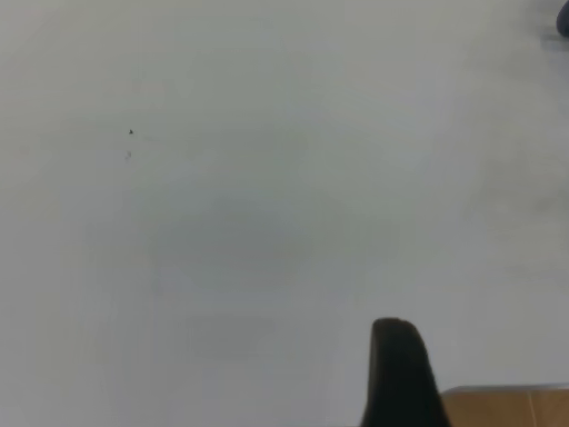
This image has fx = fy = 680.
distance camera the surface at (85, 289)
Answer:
49.5 cm
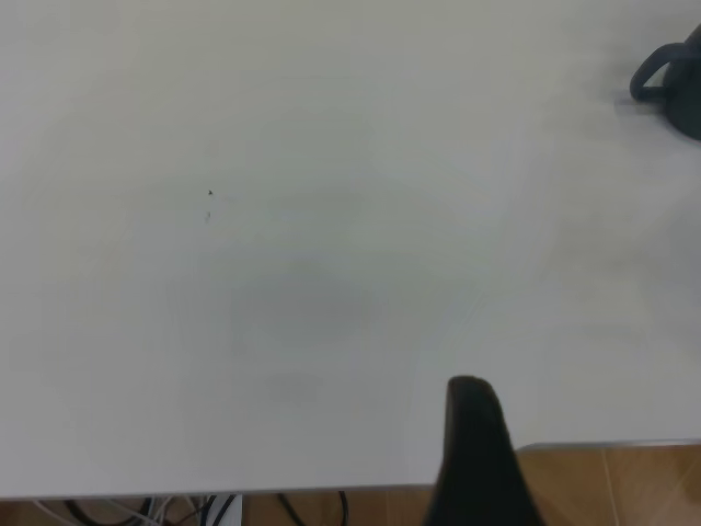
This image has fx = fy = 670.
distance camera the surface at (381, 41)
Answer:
62.8 cm
